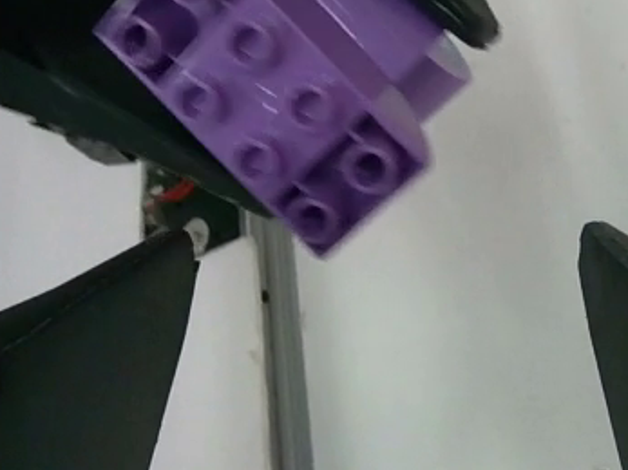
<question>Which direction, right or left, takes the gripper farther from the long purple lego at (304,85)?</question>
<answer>right</answer>
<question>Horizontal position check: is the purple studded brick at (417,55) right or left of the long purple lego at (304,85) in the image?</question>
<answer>right</answer>
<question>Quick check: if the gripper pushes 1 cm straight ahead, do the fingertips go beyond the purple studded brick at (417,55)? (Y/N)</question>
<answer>N</answer>
